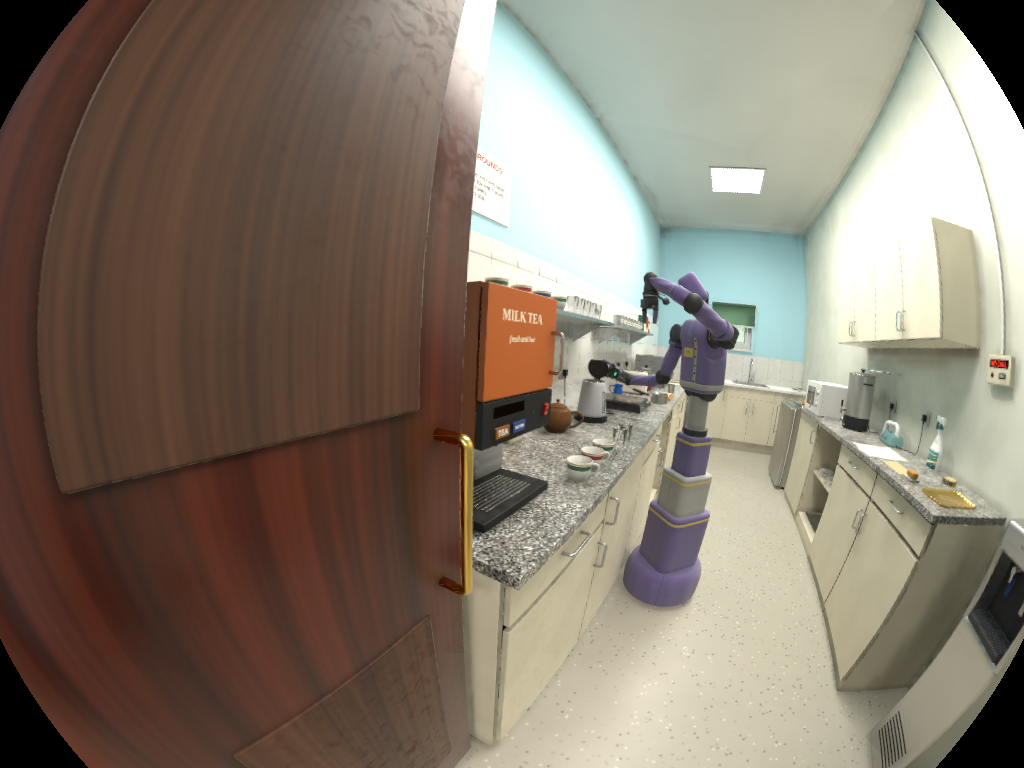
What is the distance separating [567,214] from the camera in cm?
190.2

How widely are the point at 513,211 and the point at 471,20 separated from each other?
1096 mm

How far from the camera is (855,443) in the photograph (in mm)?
1271

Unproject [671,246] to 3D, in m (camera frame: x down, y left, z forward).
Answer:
(-2.134, -2.475, 4.668)

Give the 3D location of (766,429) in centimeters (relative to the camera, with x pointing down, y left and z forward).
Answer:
(60.1, -336.1, 366.5)

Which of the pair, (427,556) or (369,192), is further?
(427,556)

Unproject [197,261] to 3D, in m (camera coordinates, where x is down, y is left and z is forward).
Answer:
(-0.088, 0.227, 0.164)

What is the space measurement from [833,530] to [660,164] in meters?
3.475

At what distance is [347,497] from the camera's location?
12.89 inches

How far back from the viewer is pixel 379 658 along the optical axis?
35.8 centimetres

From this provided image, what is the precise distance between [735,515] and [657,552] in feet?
4.615

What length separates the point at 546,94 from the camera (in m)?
1.541

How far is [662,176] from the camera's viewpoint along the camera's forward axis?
3044mm

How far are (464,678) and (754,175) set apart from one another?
4.239 metres

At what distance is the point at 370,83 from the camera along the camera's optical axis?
0.251 meters

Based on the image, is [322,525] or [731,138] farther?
[731,138]

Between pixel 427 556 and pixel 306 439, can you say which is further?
pixel 427 556

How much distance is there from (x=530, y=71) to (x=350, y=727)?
2.538 meters

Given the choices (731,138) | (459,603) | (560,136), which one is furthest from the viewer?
(731,138)

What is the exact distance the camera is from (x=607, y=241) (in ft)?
8.400

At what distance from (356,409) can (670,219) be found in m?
5.259

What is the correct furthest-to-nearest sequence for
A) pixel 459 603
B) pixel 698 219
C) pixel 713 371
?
1. pixel 698 219
2. pixel 713 371
3. pixel 459 603

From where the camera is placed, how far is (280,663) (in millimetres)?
224
